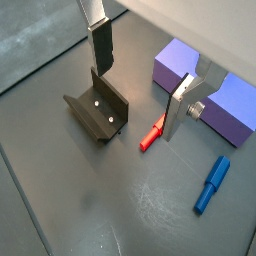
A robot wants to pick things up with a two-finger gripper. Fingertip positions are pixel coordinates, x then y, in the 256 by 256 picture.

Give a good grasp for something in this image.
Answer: [[200, 174], [221, 196]]

